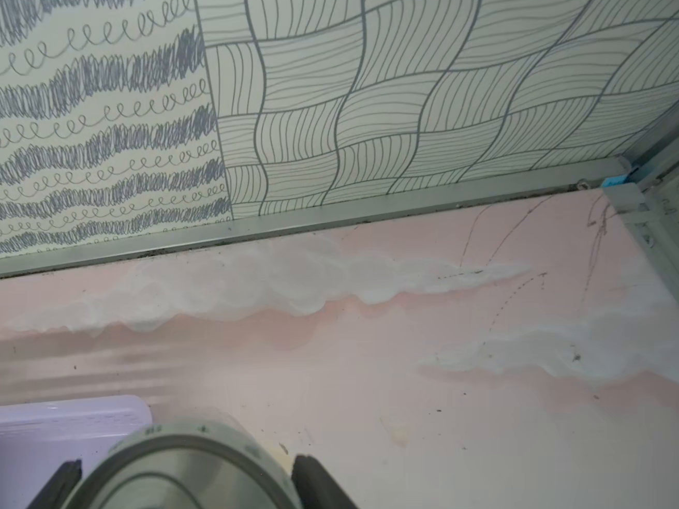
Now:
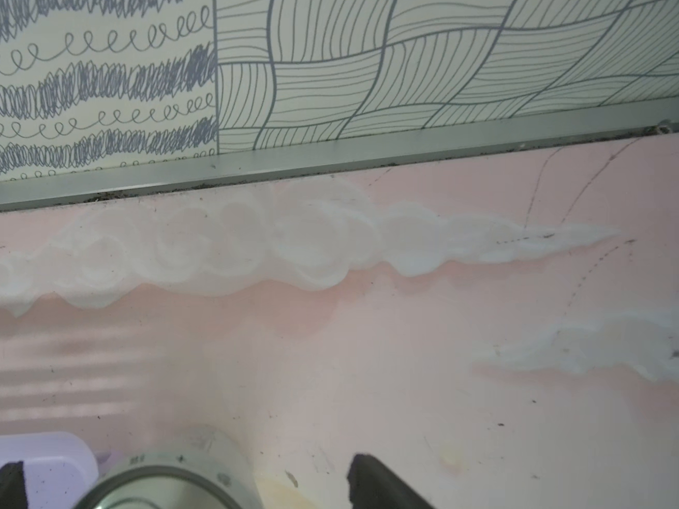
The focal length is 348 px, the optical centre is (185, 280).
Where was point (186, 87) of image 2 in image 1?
[206, 181]
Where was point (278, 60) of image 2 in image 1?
[265, 163]
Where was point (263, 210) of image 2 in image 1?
[264, 259]
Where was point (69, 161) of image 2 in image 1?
[127, 230]
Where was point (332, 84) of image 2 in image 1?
[307, 172]
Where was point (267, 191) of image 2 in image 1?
[267, 246]
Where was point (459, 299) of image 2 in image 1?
[408, 320]
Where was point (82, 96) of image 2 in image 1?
[138, 191]
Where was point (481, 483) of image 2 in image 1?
[422, 452]
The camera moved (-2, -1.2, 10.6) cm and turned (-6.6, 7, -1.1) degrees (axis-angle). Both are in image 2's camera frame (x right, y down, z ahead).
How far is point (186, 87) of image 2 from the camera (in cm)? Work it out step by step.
Match in image 1: (206, 181)
Lens distortion: small, but non-square pixels can throw off triangulation
Estimated depth ~ 23.4 cm
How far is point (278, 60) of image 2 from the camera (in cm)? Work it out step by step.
Match in image 1: (265, 163)
Lens distortion: small, but non-square pixels can throw off triangulation
Estimated depth ~ 22.0 cm
